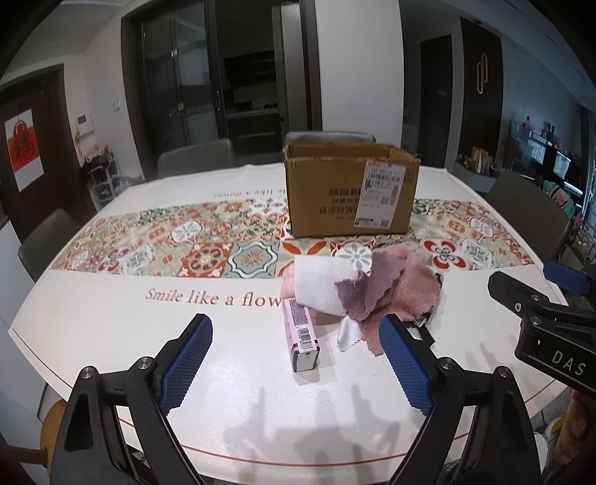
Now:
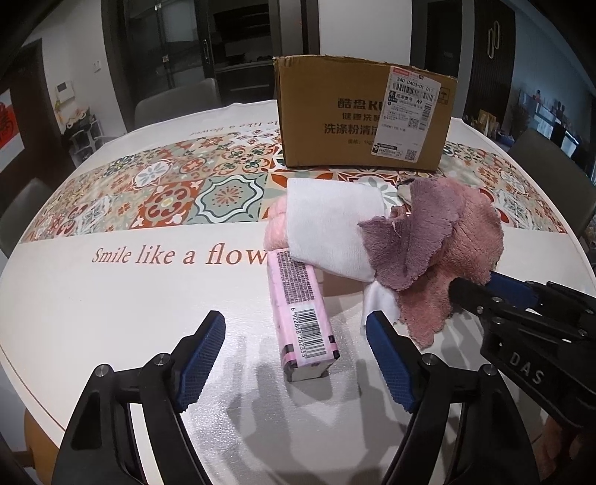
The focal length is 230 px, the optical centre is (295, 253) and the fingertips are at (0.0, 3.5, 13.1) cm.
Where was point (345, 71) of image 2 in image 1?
[334, 169]
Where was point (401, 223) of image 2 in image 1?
[360, 282]
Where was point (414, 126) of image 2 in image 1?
[385, 202]
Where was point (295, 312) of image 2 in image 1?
[298, 329]
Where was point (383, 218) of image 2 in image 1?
[348, 280]
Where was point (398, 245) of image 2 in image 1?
[359, 294]
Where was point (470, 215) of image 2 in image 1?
[408, 272]
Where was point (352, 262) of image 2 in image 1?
[331, 305]
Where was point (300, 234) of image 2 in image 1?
[301, 289]
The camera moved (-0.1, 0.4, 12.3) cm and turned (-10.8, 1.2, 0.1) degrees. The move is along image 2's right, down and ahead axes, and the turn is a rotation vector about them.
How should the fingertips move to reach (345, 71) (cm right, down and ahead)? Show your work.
In image 1: (334, 169)
Lens distortion: too large to triangulate
Estimated depth ≈ 18.6 cm
Right of the camera ≈ 5.5 cm
Down from the camera ≈ -19.8 cm
From the fingertips = (right, down, depth) - fingertips = (5.5, -19.8, 18.6) - (0.0, 3.5, 13.1) = (5.5, -23.3, 5.5) cm
Is that point where the fingertips would close? no
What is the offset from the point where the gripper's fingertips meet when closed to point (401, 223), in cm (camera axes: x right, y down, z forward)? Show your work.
In image 1: (360, 282)
Lens distortion: too large to triangulate
Estimated depth ≈ 15.0 cm
Right of the camera ≈ 7.6 cm
Down from the camera ≈ -2.2 cm
From the fingertips = (right, down, depth) - fingertips = (7.6, -2.2, 15.0) - (0.0, 3.5, 13.1) = (7.6, -5.7, 1.9) cm
Is that point where the fingertips would close? no
